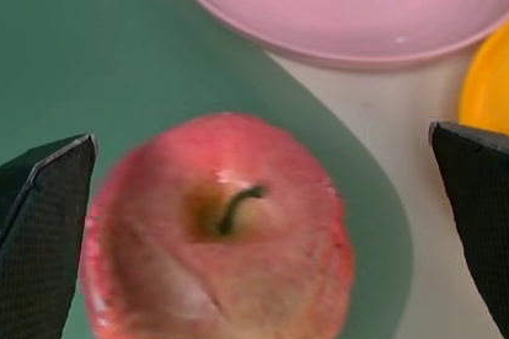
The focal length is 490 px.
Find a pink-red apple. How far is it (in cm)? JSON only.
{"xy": [218, 262], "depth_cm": 11.5}
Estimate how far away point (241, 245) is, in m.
0.12
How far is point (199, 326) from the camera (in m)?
0.11
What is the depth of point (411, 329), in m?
0.17
